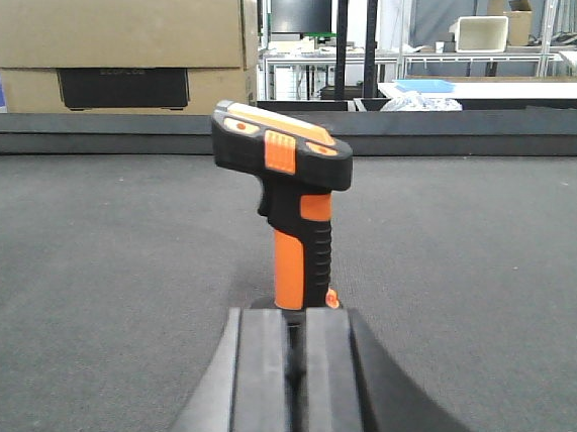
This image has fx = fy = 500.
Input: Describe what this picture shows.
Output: A black and orange handheld device stands upright on a dark grey surface in front of the gripper, with a cardboard box and shelving or tables in the background.
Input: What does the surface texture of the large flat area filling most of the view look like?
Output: It is matte and finely speckled.
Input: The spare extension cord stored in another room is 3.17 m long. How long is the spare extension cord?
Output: The spare extension cord is 3.17 m long.
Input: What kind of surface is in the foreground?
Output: A dark grey flat surface
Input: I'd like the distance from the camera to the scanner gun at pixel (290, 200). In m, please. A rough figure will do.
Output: 0.36
